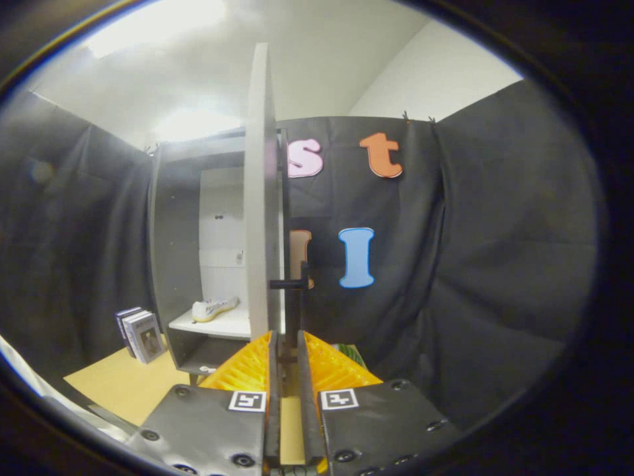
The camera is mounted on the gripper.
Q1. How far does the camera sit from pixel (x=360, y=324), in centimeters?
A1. Estimated at 101.0cm.

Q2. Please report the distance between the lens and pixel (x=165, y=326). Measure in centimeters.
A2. Roughly 44.5cm.

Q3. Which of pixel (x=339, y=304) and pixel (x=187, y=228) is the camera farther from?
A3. I'd go with pixel (x=339, y=304).

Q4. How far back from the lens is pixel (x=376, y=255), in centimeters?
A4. Looks like 101.6cm.

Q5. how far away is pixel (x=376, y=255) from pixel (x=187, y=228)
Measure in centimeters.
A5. Roughly 82.8cm.

